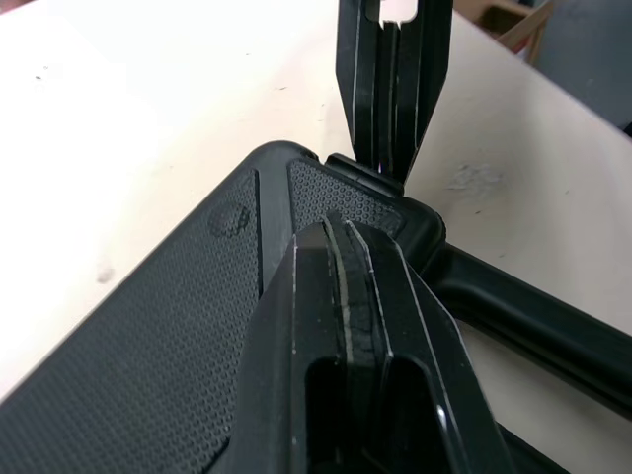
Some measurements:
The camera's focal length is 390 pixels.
### How far is the point at (159, 356) from me, looking through this camera (m)? Digits only.
0.094

### Tell me how far into the scene the point at (259, 223) sits, measured from the camera. In m, please. Digits only.
0.104

### What depth would a depth sensor at the camera report for the point at (510, 304) (m)? Digits only.
0.100

### What's the depth to the point at (248, 292) (m)? Digits only.
0.097

### Say how far the point at (259, 223) is from the point at (373, 103). In m, please. Digits only.
0.051

### How far from the camera would you say the point at (263, 257) is (m)? Digits only.
0.101

### Can you estimate how far the point at (159, 356) is from the point at (358, 249) (m)? Digits only.
0.057

### Report the depth value at the point at (358, 249). In m, please. Digits only.
0.073

